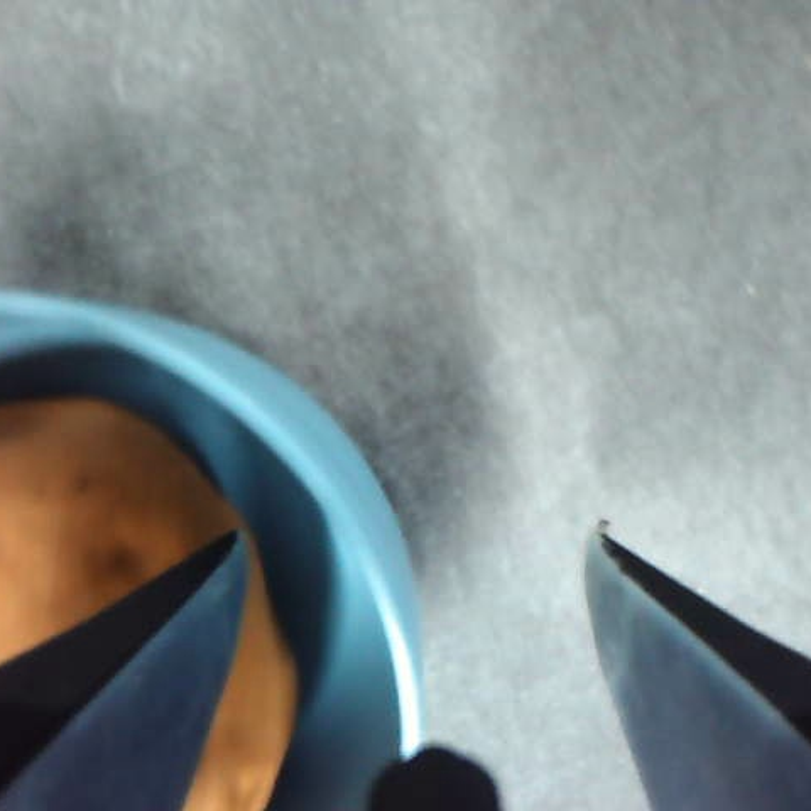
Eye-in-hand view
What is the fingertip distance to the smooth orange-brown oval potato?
Around 6.3 centimeters.
